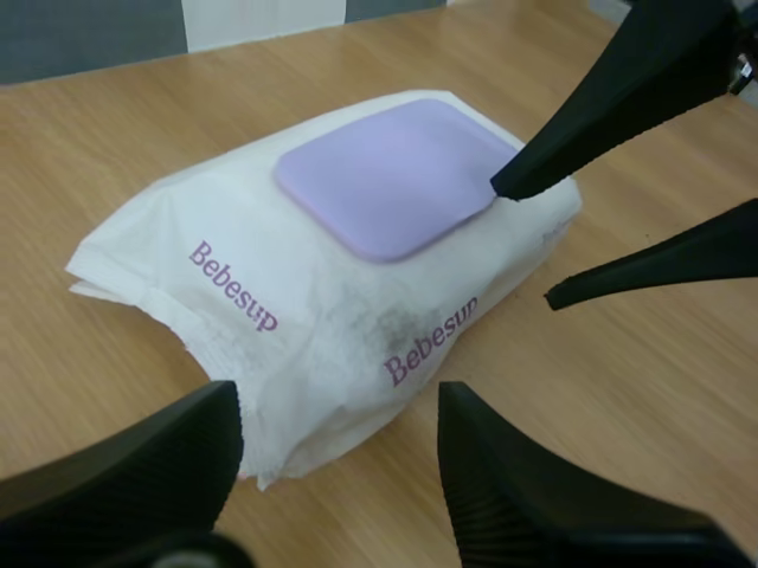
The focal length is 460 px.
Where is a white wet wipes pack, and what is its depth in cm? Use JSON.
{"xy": [309, 296], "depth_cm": 15.5}
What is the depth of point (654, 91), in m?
0.12
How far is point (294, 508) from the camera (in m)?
0.18
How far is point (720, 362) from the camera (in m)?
0.28
